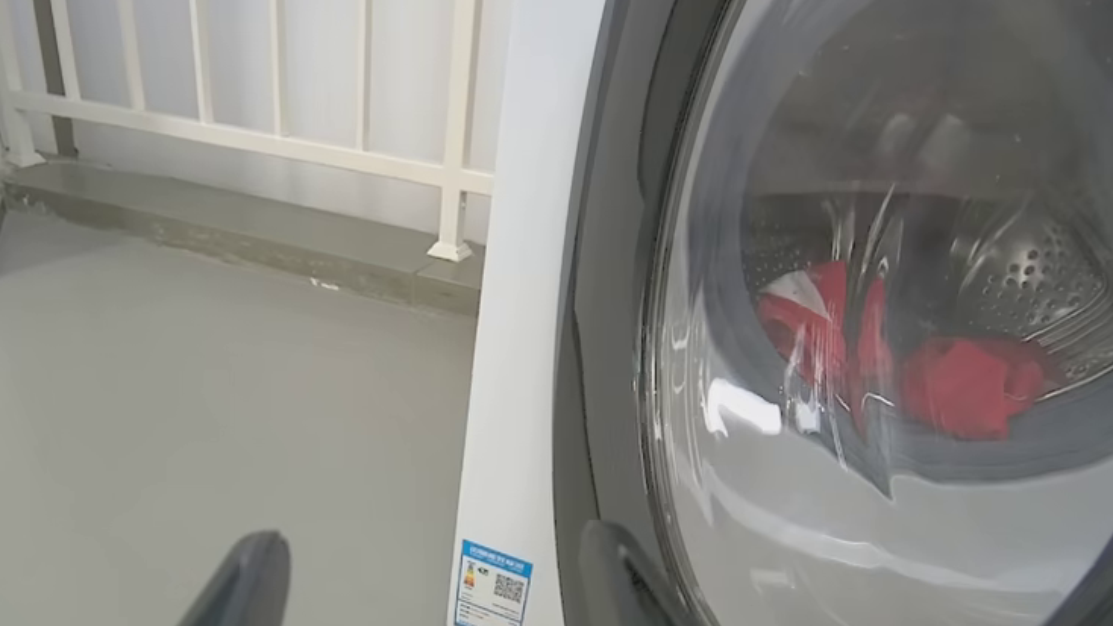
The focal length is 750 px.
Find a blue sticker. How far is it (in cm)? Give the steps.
Position in the image: (496, 593)
Edge pixels: (453, 590), (526, 602)
Span in pixels = √((526 − 453)² + (602 − 590)²) = 74 px
Physical span ≈ 6.2 cm
Depth = focal length × physical span / span in pixels = 750 × 6.2 / 74 = 62.8 cm
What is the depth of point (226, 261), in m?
1.41
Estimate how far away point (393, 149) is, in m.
1.26
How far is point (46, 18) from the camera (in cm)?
136.2
